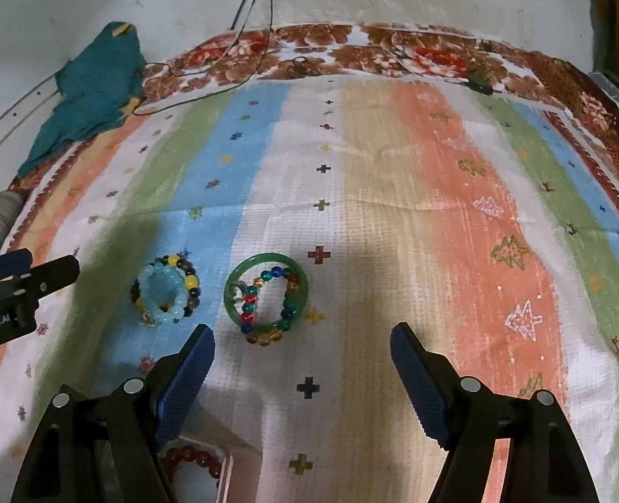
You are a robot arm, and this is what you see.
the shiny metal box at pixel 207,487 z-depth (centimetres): 13
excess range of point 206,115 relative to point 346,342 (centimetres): 27
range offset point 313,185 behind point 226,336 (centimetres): 9
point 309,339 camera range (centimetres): 20
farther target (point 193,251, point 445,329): point 193,251
